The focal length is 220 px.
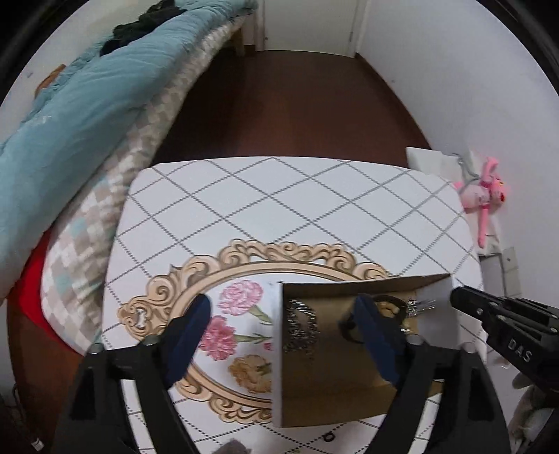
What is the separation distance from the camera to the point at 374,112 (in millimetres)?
1041

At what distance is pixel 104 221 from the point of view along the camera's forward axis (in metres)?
0.251

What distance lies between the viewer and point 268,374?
186 millimetres

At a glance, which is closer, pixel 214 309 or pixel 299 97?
pixel 214 309

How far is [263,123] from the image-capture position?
93.7 centimetres

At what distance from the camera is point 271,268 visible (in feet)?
0.753

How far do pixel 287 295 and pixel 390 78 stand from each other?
1606 millimetres

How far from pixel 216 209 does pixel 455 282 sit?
0.344m

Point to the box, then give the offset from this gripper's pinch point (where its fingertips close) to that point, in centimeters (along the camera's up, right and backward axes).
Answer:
(437,311), offset (-4.4, 16.6, -4.3)

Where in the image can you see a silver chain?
(418, 307)

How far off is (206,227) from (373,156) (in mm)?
915

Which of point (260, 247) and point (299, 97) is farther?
point (299, 97)

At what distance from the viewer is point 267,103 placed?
3.317 ft

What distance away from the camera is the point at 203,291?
21.7 cm

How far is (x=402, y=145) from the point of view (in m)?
0.948

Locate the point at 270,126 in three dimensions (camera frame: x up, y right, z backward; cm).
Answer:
(53.2, -5.3, -93.1)

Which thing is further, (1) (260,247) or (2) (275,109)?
(2) (275,109)

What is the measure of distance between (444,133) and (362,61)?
1266 mm

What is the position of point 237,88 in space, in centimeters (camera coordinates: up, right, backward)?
(91.7, -27.1, -107.3)
